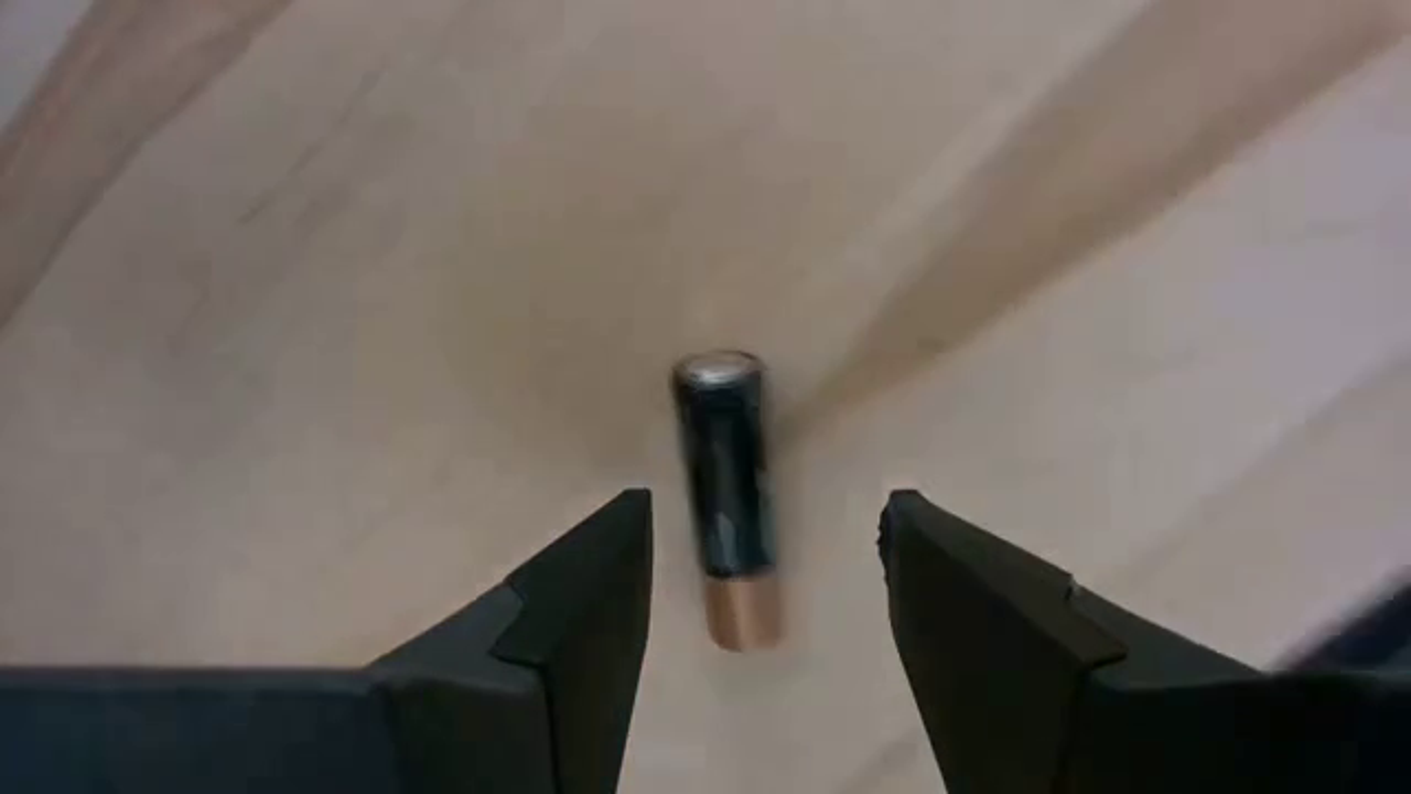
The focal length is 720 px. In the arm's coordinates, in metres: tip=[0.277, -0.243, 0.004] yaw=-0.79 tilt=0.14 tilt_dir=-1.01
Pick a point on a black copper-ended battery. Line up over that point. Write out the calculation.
Black copper-ended battery: pixel (724, 497)
Where the gripper would land: (759, 486)
Error right in the image ≈ -0.006 m
Error up in the image ≈ -0.002 m
Image right, in the arm's axes = (cos(yaw), sin(yaw)) = (cos(-0.79), sin(-0.79)) = (0.704, -0.710)
Image up, in the arm's axes = (-sin(yaw), cos(yaw)) = (0.710, 0.704)
Move = error right × image right + error up × image up = -0.006 × (0.704, -0.710) + (-0.002) × (0.710, 0.704) = (-0.006, 0.003) m
New position = tip + move = (0.277, -0.243) + (-0.006, 0.003) = (0.271, -0.240) m
Distance to move = √((-0.006)² + 0.003²) = 0.007 m
Lined up before moving (within 0.02 m)? 0.007 < 0.02, so yes
